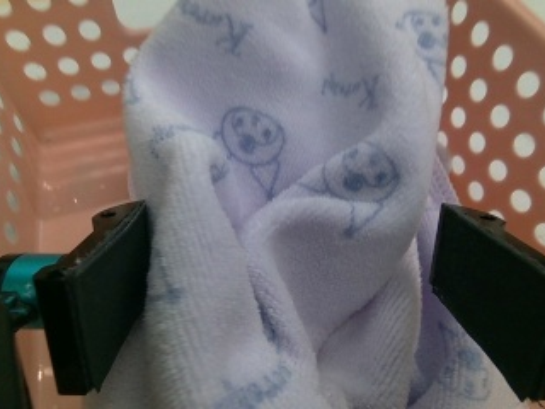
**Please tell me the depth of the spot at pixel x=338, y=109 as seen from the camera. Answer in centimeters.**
approximately 10.1 centimeters

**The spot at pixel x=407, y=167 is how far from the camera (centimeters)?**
approximately 9.0 centimeters

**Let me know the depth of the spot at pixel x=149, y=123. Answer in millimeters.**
approximately 90 millimeters

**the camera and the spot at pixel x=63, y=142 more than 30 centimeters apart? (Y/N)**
N

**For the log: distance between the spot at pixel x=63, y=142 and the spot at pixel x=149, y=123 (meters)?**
approximately 0.132 meters

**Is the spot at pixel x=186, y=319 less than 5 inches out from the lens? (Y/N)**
Y

